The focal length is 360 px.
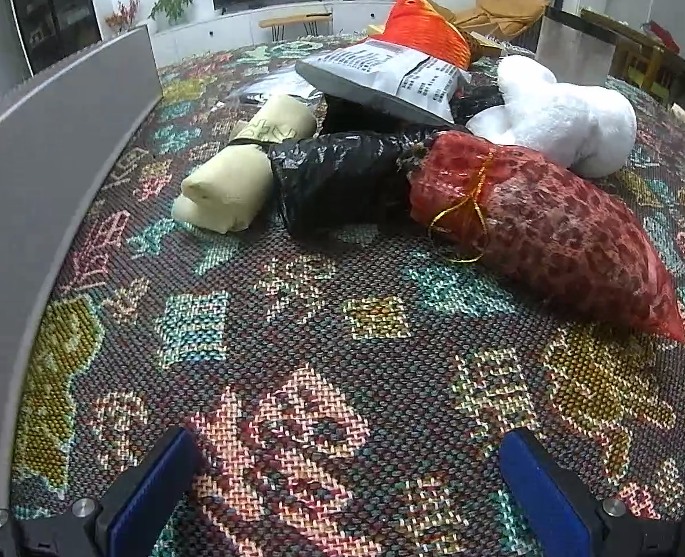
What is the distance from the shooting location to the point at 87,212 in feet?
0.663

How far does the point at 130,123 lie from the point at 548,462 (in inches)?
14.99

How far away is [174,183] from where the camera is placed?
212 mm

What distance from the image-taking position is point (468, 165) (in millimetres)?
139

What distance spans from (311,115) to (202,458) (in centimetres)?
19.7

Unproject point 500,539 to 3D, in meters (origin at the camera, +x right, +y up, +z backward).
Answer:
(0.050, -0.080, -0.082)

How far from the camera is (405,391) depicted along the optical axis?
11.9 cm

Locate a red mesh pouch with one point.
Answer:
(545, 231)

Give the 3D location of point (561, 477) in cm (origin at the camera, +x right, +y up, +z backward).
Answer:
(5.7, -4.9, -6.9)

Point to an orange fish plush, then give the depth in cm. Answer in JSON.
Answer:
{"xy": [428, 32], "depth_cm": 25.7}

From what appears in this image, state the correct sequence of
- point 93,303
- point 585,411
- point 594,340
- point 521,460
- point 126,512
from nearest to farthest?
point 126,512 → point 521,460 → point 585,411 → point 594,340 → point 93,303

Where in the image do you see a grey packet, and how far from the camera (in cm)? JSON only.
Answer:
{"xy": [388, 74], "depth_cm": 16.6}

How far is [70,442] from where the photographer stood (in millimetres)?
102

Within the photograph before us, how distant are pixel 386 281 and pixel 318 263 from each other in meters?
0.031

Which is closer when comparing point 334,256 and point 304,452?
point 304,452

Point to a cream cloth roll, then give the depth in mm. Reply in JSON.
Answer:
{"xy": [241, 171], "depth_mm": 163}

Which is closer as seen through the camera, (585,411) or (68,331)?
(585,411)

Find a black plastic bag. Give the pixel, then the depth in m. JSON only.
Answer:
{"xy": [341, 178], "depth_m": 0.146}

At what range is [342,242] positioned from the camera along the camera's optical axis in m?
0.168

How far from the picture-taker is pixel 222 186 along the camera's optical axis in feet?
0.504

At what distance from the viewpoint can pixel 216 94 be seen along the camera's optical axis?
0.325 m

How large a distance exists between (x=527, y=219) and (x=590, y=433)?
0.283 feet

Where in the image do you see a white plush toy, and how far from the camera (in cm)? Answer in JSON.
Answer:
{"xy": [562, 114], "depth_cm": 15.6}
